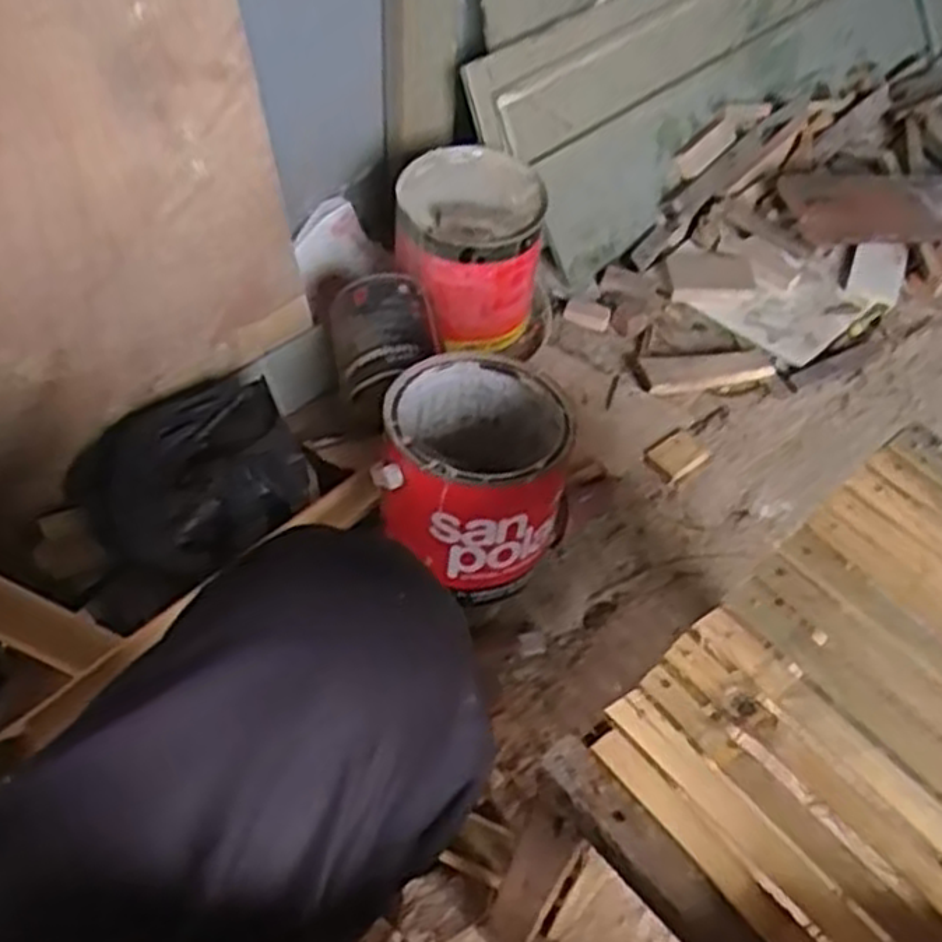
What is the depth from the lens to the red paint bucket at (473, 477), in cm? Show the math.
Edges: (471, 351), (471, 602)
True size parallel to the image plane ~ 21.5 cm
Apparent size = 602 - 351 = 251 px
Focal length ~ 970 px
Depth = focal length * true size / apparent size = 970 * 21.5 / 251 = 83.1 cm
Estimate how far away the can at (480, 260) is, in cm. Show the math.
Edges: (472, 144), (472, 350)
True size parallel to the image plane ~ 21.9 cm
Apparent size = 350 - 144 = 206 px
Depth = focal length * true size / apparent size = 970 * 21.9 / 206 = 103.1 cm
